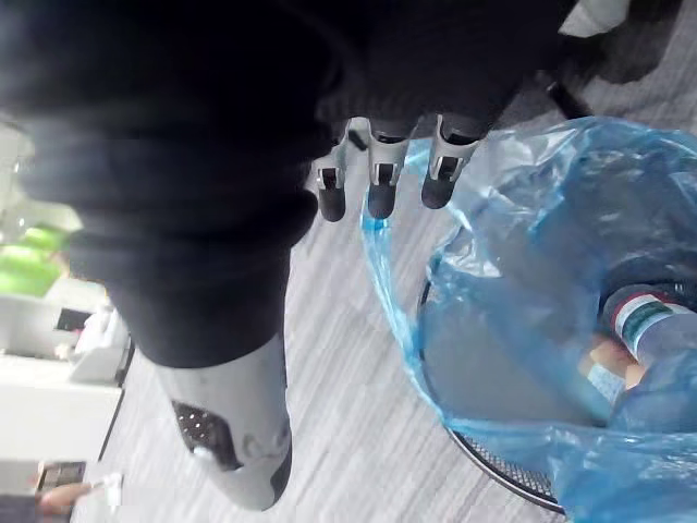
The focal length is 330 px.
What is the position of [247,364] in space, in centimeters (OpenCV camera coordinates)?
(-1.9, 2.0, 7.1)

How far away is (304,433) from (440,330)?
0.649 metres

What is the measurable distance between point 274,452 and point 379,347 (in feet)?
2.056

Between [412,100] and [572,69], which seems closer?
[412,100]

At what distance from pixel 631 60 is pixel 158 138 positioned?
0.641 m

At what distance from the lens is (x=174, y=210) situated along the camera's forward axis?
4.7 centimetres

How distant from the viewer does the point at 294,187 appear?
0.194 feet

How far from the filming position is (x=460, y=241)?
27.0cm

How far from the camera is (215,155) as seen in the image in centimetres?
4.5

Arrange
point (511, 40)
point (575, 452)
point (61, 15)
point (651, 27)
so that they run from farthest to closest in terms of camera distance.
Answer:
point (651, 27) → point (575, 452) → point (511, 40) → point (61, 15)

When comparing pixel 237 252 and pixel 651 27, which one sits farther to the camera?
pixel 651 27

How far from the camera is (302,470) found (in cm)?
77.7

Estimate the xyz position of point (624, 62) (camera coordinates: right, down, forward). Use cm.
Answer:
(39.5, -29.0, 44.3)

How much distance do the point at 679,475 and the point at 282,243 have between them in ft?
0.613

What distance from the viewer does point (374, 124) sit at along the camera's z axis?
114 millimetres

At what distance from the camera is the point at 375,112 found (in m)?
0.067

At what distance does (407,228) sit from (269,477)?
678 millimetres

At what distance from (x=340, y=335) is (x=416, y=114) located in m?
0.762

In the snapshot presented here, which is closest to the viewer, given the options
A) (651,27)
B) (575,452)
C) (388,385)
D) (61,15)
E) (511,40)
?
(61,15)

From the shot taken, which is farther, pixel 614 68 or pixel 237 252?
pixel 614 68

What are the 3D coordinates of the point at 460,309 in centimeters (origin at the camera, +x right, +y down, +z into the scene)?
(10.5, 3.2, 28.4)

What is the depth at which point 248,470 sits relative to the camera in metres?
0.083

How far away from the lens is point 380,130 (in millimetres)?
117
